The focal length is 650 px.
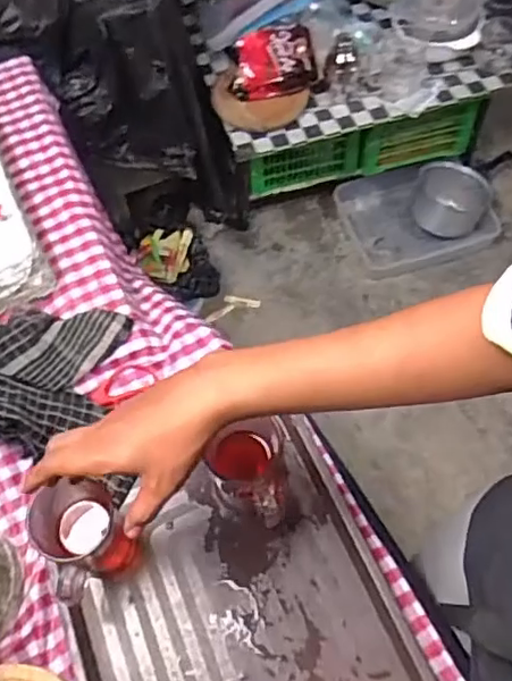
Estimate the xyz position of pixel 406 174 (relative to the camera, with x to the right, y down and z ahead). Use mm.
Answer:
(430, -475, 1852)

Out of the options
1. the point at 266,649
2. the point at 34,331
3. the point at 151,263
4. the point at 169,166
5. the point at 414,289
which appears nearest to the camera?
the point at 266,649

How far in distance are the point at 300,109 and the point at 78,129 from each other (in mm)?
510

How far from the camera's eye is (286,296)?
1.689 m

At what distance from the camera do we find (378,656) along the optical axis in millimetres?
647

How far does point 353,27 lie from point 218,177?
19.05 inches

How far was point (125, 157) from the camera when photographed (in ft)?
4.325

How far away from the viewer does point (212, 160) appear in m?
1.533

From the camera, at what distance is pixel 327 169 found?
173.1 cm

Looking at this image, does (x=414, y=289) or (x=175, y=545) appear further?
(x=414, y=289)

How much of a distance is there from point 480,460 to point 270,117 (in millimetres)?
889

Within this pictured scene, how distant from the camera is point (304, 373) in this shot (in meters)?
0.457

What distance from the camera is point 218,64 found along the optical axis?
1532 mm

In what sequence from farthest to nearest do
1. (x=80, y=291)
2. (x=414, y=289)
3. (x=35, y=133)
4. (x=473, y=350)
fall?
1. (x=414, y=289)
2. (x=35, y=133)
3. (x=80, y=291)
4. (x=473, y=350)

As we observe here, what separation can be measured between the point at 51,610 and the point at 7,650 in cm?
5.2

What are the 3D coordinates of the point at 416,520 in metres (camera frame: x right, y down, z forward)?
(0.345, 0.388, 1.453)

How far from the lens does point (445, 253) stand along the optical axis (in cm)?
175.4

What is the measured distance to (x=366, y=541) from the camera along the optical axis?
0.700 meters

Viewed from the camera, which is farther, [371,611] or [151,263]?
[151,263]

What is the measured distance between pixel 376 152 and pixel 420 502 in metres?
0.894

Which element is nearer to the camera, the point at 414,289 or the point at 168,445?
the point at 168,445

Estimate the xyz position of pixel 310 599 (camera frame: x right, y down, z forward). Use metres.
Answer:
(0.054, 0.258, 0.671)

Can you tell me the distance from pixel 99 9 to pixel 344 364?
86.6cm
